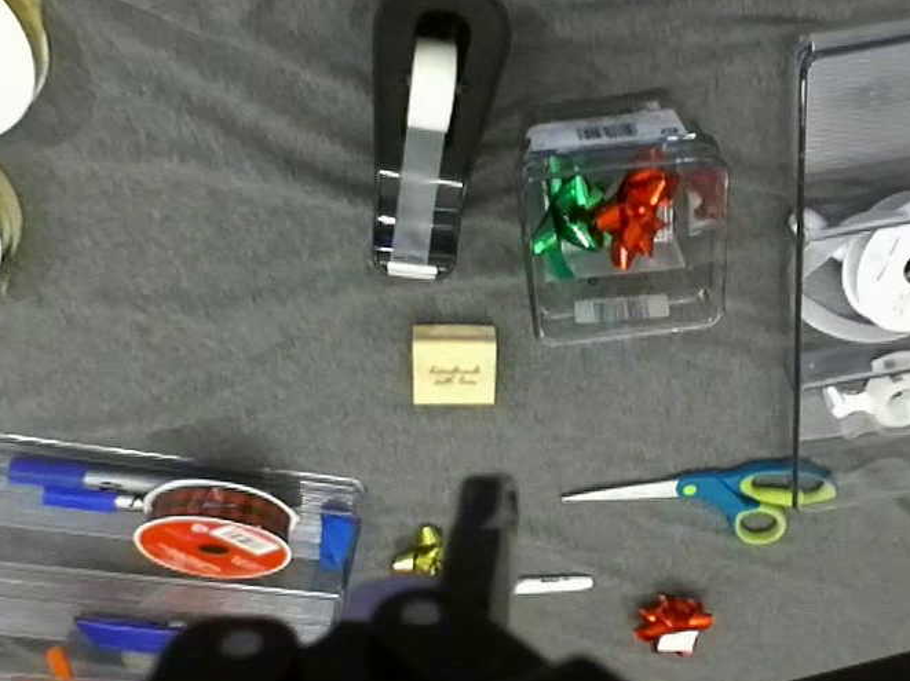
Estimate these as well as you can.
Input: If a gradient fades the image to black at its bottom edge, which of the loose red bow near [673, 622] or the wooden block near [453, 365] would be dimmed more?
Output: The loose red bow
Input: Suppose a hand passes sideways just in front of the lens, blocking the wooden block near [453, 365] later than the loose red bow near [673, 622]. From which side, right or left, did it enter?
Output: Right
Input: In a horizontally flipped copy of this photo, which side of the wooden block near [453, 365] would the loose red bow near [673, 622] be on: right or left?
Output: Left
